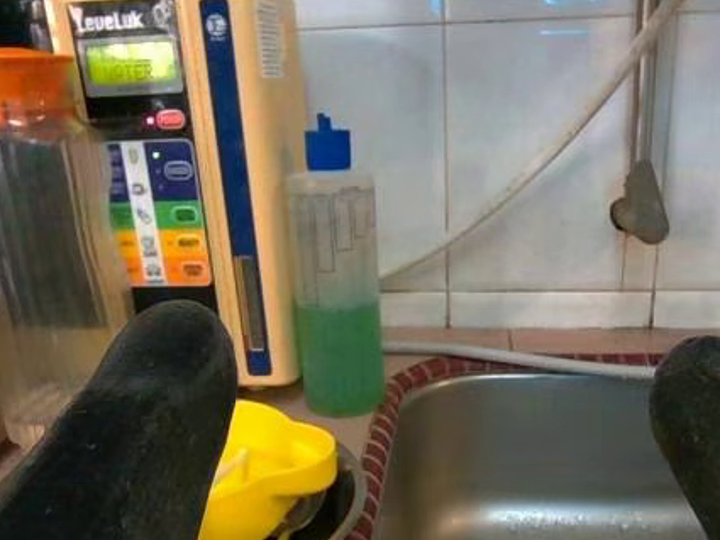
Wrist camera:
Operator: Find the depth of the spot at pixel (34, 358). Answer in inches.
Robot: Roughly 17.2 in from the viewpoint.
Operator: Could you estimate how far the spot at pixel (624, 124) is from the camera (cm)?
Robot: I'd estimate 58.3 cm.
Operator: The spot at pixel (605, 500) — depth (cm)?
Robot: About 57.6 cm from the camera.
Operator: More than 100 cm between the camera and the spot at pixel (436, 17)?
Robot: No.
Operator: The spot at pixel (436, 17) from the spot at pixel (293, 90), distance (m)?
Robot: Just about 0.164 m.
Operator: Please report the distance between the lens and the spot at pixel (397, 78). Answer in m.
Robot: Depth: 0.610 m.
